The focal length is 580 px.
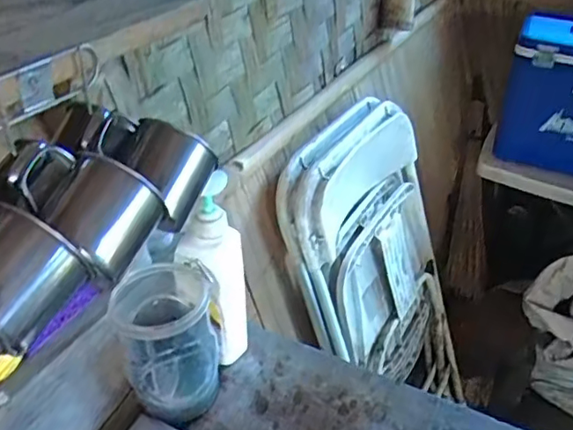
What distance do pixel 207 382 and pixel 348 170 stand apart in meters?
0.662

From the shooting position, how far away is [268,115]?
3.291ft

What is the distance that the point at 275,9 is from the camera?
98.3 cm

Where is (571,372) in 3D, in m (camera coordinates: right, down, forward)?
(0.795, 0.438, 1.575)

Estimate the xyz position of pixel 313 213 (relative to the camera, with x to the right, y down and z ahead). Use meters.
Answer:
(0.044, -0.002, 0.922)

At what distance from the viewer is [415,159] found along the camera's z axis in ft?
4.090

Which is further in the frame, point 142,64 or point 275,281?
point 275,281

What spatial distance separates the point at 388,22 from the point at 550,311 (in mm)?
875

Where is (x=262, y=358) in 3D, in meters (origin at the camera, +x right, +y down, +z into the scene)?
(-0.029, 0.176, 0.716)

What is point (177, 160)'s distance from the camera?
1.447 feet

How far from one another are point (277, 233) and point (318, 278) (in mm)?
104

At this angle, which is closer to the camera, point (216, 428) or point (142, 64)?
point (216, 428)

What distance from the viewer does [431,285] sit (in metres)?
1.362

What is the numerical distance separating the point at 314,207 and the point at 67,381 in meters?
0.461

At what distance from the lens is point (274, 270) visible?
97.5 cm

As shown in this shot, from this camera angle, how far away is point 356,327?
1.075m

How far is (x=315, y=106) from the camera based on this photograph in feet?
3.547

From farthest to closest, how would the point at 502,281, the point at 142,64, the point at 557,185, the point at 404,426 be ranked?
the point at 502,281, the point at 557,185, the point at 142,64, the point at 404,426

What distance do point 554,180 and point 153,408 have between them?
1.239m

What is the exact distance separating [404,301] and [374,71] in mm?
512

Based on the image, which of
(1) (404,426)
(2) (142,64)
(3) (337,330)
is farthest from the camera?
(3) (337,330)

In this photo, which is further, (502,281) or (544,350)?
(502,281)

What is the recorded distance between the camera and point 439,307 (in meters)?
1.437
